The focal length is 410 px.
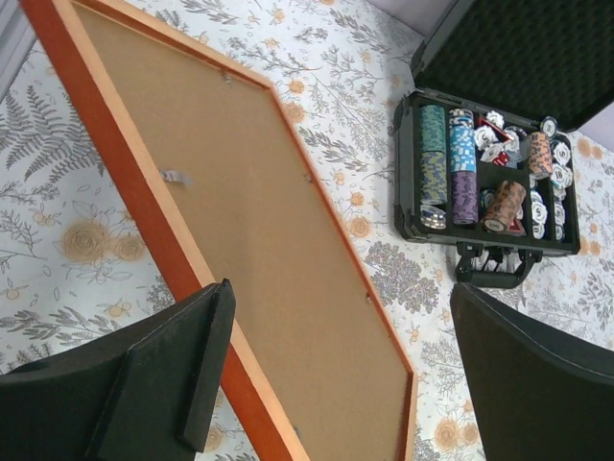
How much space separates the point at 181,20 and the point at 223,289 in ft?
1.629

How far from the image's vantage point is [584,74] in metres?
0.564

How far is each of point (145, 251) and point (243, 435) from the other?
0.229m

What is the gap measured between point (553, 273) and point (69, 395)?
2.497 feet

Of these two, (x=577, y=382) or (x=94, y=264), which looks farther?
(x=94, y=264)

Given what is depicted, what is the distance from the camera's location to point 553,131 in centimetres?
64.1

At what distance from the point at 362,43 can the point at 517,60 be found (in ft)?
0.739

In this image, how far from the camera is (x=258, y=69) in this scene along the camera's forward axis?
551 millimetres

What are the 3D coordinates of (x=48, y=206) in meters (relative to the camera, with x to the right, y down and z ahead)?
(-0.260, -0.024, 0.443)

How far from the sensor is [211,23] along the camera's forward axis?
542mm

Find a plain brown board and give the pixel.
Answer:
(257, 221)

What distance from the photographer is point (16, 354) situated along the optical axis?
41.1 centimetres

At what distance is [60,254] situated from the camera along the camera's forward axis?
0.438 meters

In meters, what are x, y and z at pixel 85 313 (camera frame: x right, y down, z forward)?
(-0.221, 0.084, 0.435)

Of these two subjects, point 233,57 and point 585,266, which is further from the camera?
point 585,266

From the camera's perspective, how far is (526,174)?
62.0 cm

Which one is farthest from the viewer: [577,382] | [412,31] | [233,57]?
[412,31]

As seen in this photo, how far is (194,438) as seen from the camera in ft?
0.371
